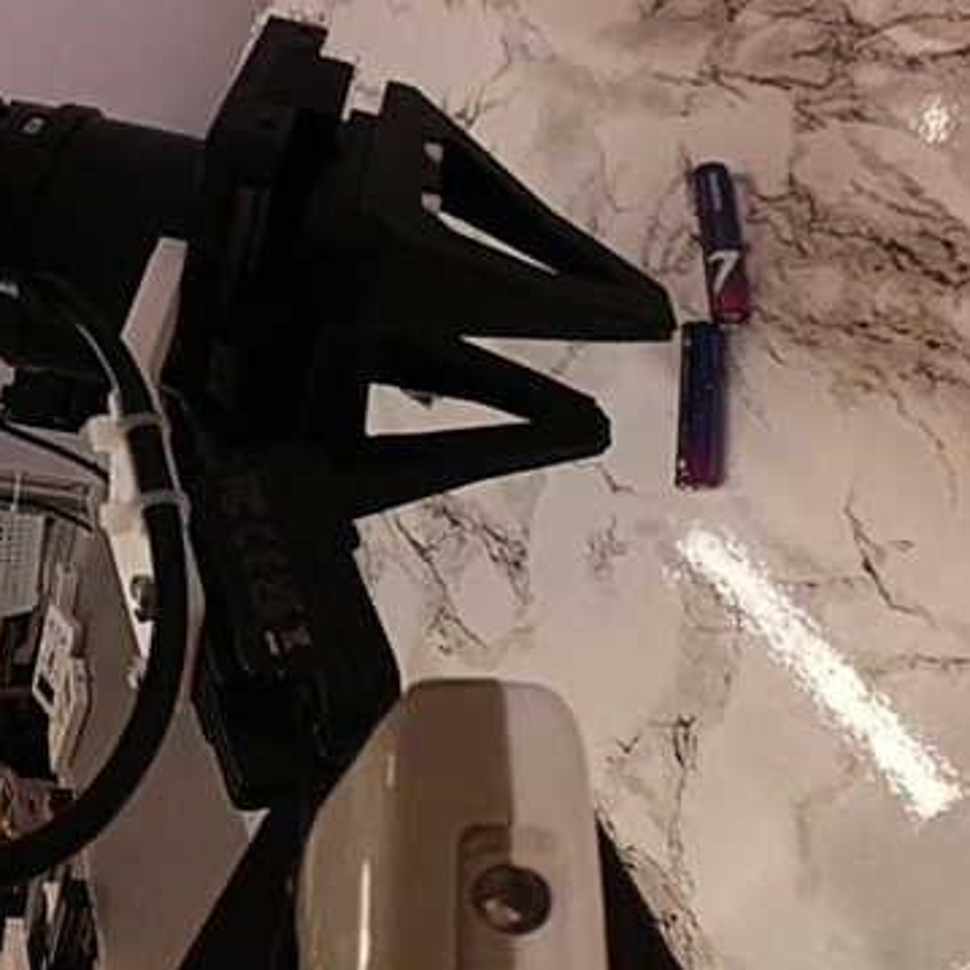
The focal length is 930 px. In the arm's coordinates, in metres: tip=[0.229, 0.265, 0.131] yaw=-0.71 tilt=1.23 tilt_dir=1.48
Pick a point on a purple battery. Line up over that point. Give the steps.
Purple battery: pixel (711, 179)
Going straight down, the gripper lands at: (949, 742)
Error right in the image ≈ -0.034 m
Error up in the image ≈ 0.145 m
Image right, in the arm's axes = (cos(yaw), sin(yaw)) = (cos(-0.71), sin(-0.71)) = (0.758, -0.652)
Image up, in the arm's axes = (-sin(yaw), cos(yaw)) = (0.652, 0.758)
Move = error right × image right + error up × image up = -0.034 × (0.758, -0.652) + 0.145 × (0.652, 0.758) = (0.069, 0.132) m
Target = tip + move = (0.229, 0.265) + (0.069, 0.132) = (0.298, 0.397) m
Length of the move = √(0.069² + 0.132²) = 0.149 m
Lined up already (within 0.02 m)? 0.149 ≥ 0.02, so no
